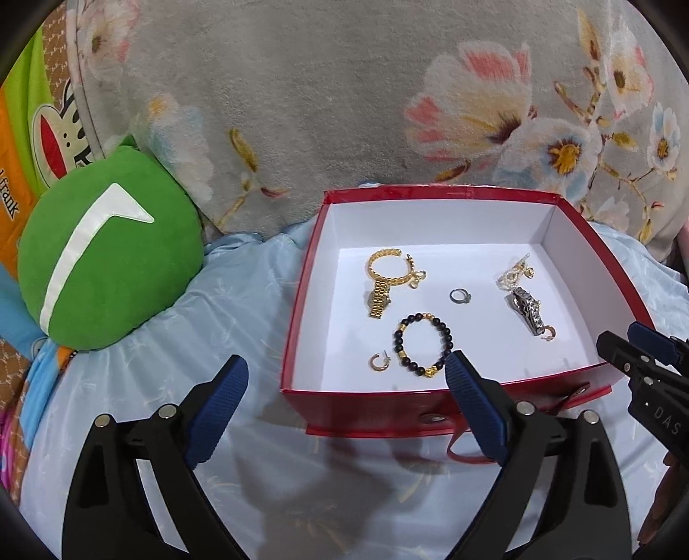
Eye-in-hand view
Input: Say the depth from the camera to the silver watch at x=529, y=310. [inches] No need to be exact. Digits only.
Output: 9
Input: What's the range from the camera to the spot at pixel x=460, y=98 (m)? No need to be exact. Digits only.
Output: 0.24
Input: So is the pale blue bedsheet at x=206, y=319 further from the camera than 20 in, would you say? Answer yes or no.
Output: no
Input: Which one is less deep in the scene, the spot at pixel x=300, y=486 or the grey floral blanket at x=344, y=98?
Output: spot at pixel x=300, y=486
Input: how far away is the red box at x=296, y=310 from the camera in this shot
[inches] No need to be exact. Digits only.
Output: 7
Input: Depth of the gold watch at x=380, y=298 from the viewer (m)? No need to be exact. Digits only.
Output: 0.28
